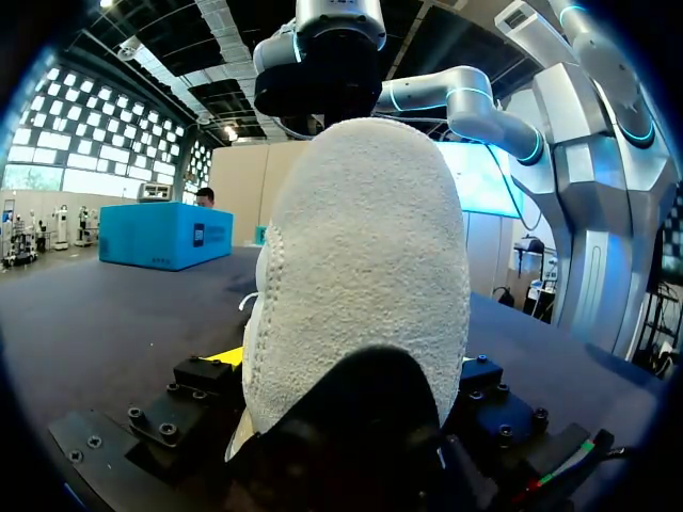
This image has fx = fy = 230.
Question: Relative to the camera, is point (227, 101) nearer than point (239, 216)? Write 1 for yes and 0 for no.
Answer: 0

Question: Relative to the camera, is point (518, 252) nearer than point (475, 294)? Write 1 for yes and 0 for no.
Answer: 0

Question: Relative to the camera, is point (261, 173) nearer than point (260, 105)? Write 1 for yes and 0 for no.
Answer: 0

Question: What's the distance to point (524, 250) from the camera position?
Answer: Approximately 2.09 m.

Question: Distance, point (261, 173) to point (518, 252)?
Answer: About 3.29 m apart.

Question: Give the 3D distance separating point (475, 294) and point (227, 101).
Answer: Just about 6.52 m.

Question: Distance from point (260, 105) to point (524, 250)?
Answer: About 3.03 m, straight-line.

